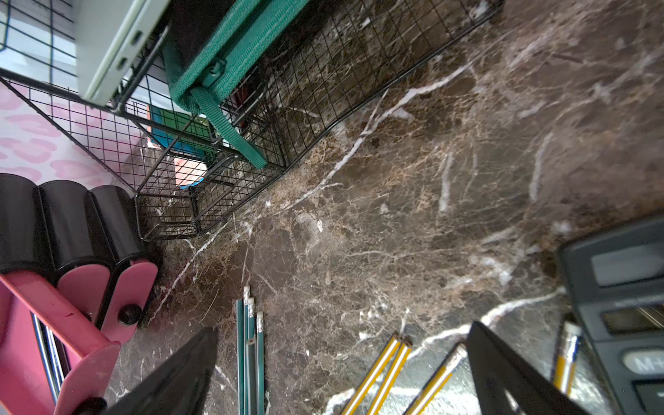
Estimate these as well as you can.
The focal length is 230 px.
<question>Exercise: find the lateral displacement from the fingertips to the rack located at <351, 46>.</question>
<answer>1.5 cm right</answer>
<question>would 9 cm of forward travel leave the gripper short of the rack located at <351, 46>
Reply YES or NO.</question>
<answer>YES</answer>
<question>Camera frame question: should the TCP go up or down to point at the rack located at <351, 46>?</question>
<answer>up</answer>
